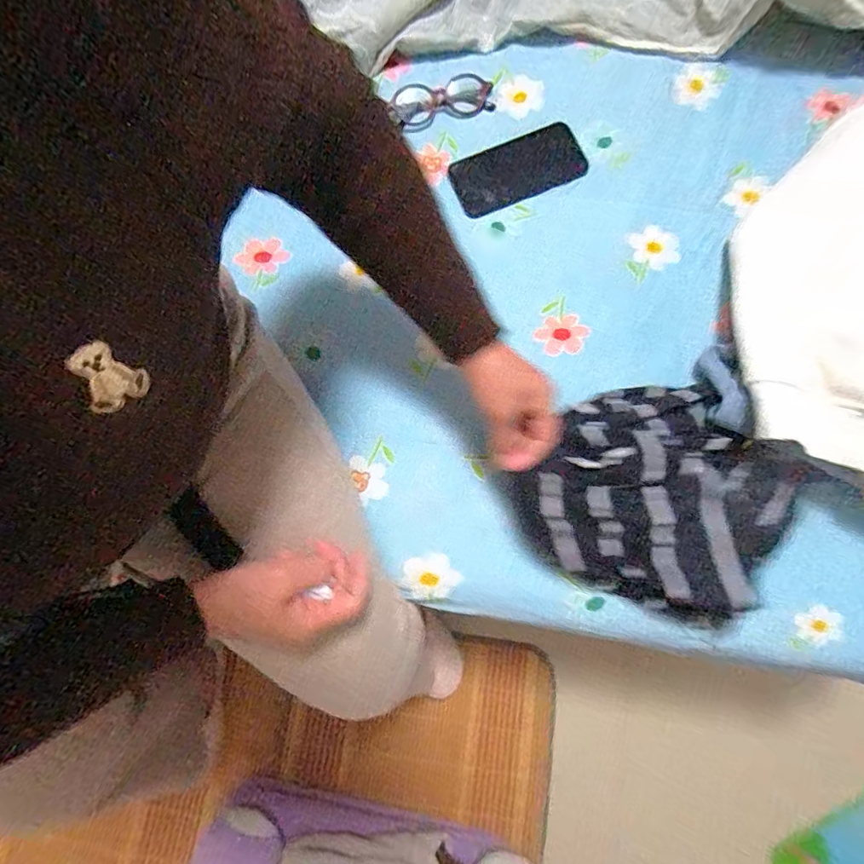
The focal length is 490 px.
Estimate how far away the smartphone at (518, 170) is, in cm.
61.0
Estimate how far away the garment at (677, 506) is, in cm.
46.2
